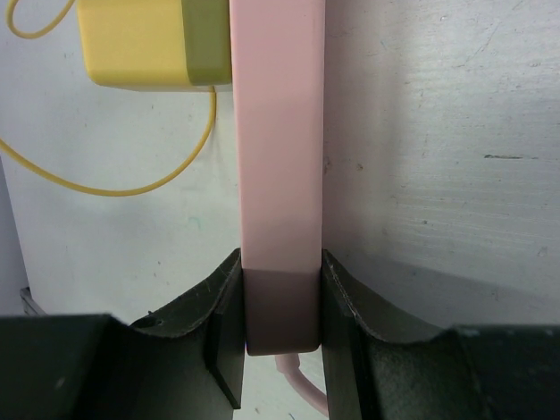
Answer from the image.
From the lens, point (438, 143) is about 110 mm away.
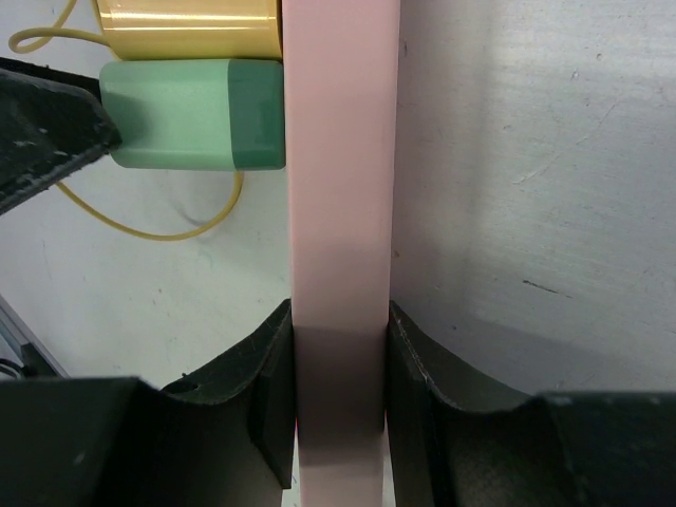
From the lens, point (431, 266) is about 135 mm away.
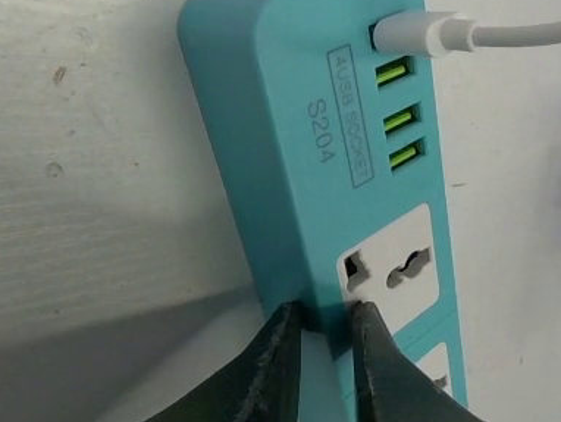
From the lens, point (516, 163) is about 258 mm away.
